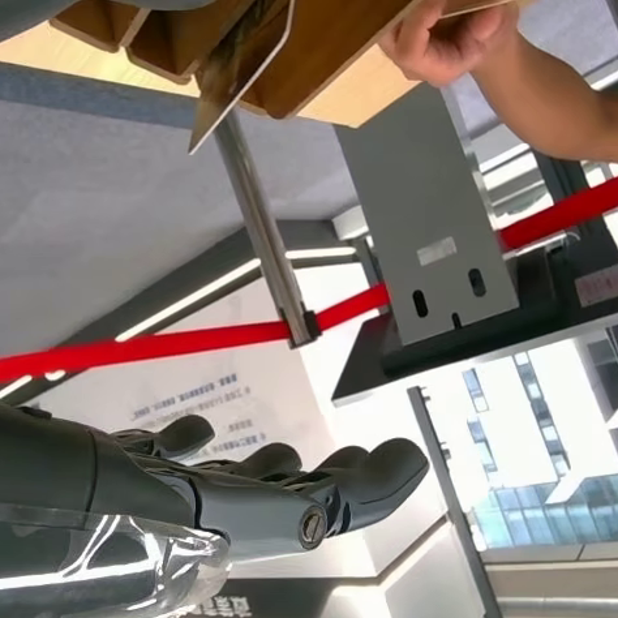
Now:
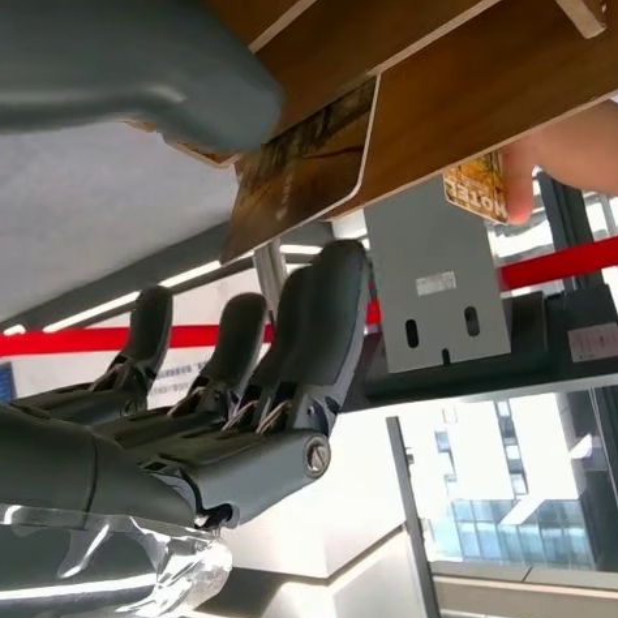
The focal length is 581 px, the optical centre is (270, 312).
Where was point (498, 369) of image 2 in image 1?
[509, 325]
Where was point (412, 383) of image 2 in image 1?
[427, 351]
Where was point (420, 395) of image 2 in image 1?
[437, 361]
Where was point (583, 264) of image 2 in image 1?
[580, 212]
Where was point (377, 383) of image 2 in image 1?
[393, 358]
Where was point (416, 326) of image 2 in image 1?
[423, 296]
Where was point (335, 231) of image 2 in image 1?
[337, 231]
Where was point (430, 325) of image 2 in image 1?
[437, 293]
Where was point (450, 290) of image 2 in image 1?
[451, 255]
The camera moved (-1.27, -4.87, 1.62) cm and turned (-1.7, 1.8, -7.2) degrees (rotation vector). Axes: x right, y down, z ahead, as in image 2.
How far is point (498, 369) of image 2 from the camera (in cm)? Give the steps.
Match in image 1: (509, 325)
Lens distortion: small
With the camera's turn undone = (509, 325) rotated by (1.7, -1.8, 7.2) degrees = (485, 336)
Shift in y = 336 - 369 = -33 px
Pixels from centre = 336 - 312 = 24 px
Depth = (focal length * move down - pixels from centre * move ahead) / shift = (581 * (-4.87) - 24 * 1.62) / (-33) = (-2829.47 - 38.88) / (-33) = -2868.35 / (-33) = 86.9 cm
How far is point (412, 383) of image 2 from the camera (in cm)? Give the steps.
Match in image 1: (427, 351)
Lens distortion: small
With the camera's turn undone = (427, 351) rotated by (1.7, -1.8, 7.2) degrees = (402, 352)
Shift in y = 352 - 383 = -31 px
Pixels from centre = 352 - 312 = 40 px
Depth = (focal length * move down - pixels from centre * move ahead) / shift = (581 * (-4.87) - 40 * 1.62) / (-31) = (-2829.47 - 64.8) / (-31) = -2894.27 / (-31) = 93.4 cm
